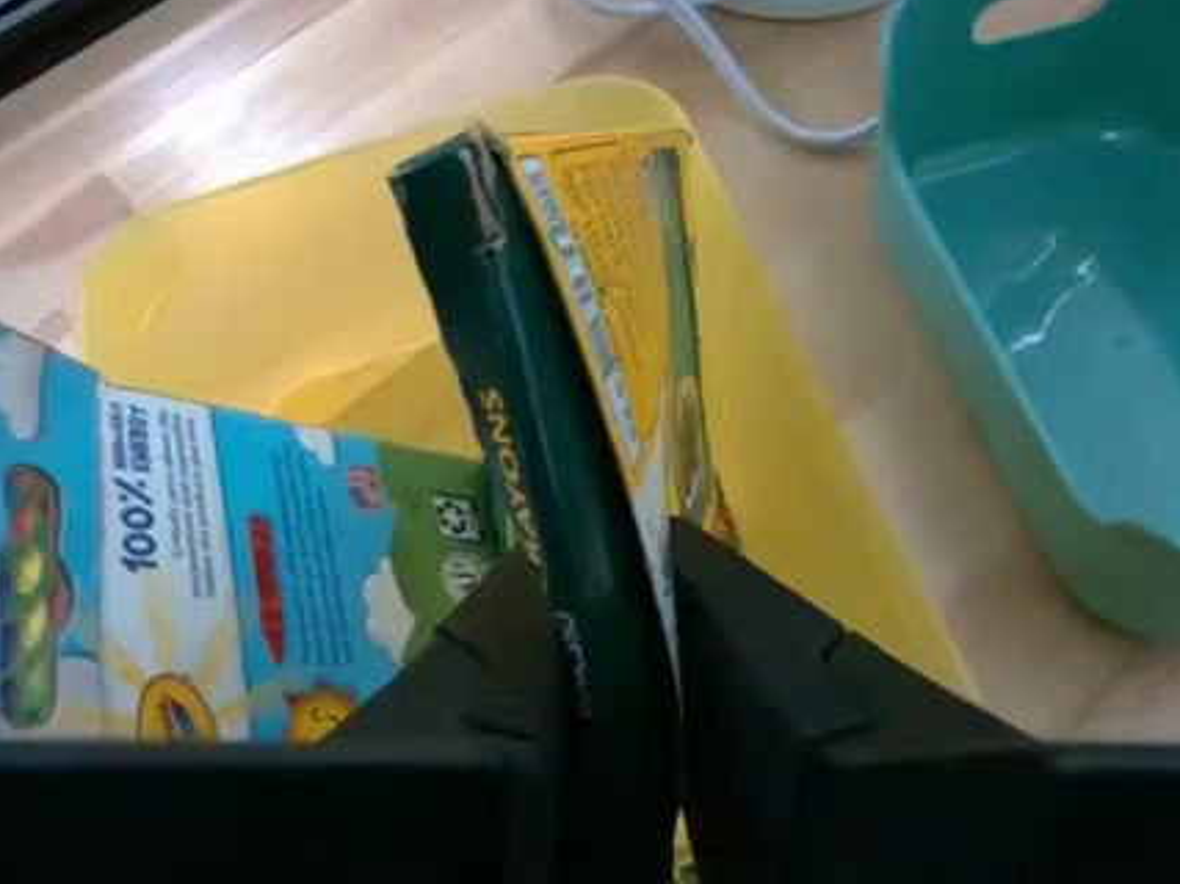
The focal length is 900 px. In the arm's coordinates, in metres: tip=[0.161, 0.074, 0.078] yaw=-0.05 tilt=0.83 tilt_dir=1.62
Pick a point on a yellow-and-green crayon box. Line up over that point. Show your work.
Yellow-and-green crayon box: at (567, 363)
Where the gripper would land: (615, 551)
Gap right in the image ≈ -0.002 m
Gap up in the image ≈ 0.003 m
Image right, in the arm's axes = (cos(yaw), sin(yaw)) = (cos(-0.05), sin(-0.05)) = (0.999, -0.050)
Image up, in the arm's axes = (-sin(yaw), cos(yaw)) = (0.050, 0.999)
Move = gap right × image right + gap up × image up = -0.002 × (0.999, -0.050) + 0.003 × (0.050, 0.999) = (-0.002, 0.003) m
Goal = tip + move = (0.161, 0.074) + (-0.002, 0.003) = (0.159, 0.077) m
Distance to move = √((-0.002)² + 0.003²) = 0.004 m
Already lined up (within 0.02 m)? 0.004 < 0.02, so yes
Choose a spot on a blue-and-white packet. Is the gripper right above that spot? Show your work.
Blue-and-white packet: at (167, 578)
Where the gripper would land: (615, 551)
Gap right in the image ≈ -0.068 m
Gap up in the image ≈ 0.005 m (as if seen from straight overhead; perspective puts the point's pixel below the landing spot)
Image right, in the arm's axes = (cos(yaw), sin(yaw)) = (cos(-0.05), sin(-0.05)) = (0.999, -0.050)
Image up, in the arm's axes = (-sin(yaw), cos(yaw)) = (0.050, 0.999)
Move = gap right × image right + gap up × image up = -0.068 × (0.999, -0.050) + 0.005 × (0.050, 0.999) = (-0.068, 0.008) m
Goal = tip + move = (0.161, 0.074) + (-0.068, 0.008) = (0.093, 0.082) m
Distance to move = √((-0.068)² + 0.008²) = 0.068 m
Lined up (within 0.02 m)? 0.068 ≥ 0.02, so no
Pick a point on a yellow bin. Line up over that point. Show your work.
Yellow bin: at (277, 305)
Where the gripper would land: (615, 551)
Gap right in the image ≈ -0.090 m
Gap up in the image ≈ 0.101 m
Image right, in the arm's axes = (cos(yaw), sin(yaw)) = (cos(-0.05), sin(-0.05)) = (0.999, -0.050)
Image up, in the arm's axes = (-sin(yaw), cos(yaw)) = (0.050, 0.999)
Move = gap right × image right + gap up × image up = -0.090 × (0.999, -0.050) + 0.101 × (0.050, 0.999) = (-0.085, 0.105) m
Goal = tip + move = (0.161, 0.074) + (-0.085, 0.105) = (0.076, 0.179) m
Distance to move = √((-0.085)² + 0.105²) = 0.135 m
Already lined up (within 0.02 m)? 0.135 ≥ 0.02, so no
